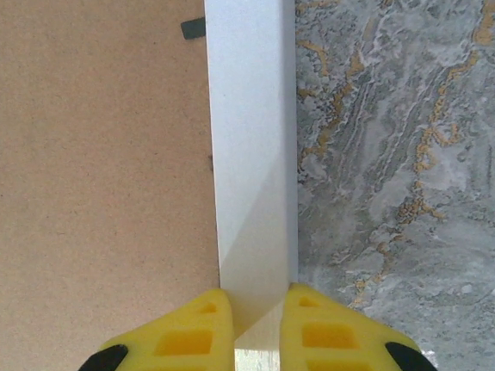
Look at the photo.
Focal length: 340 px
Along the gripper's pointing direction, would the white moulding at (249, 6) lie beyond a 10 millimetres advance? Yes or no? Yes
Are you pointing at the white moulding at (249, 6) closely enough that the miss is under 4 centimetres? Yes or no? No
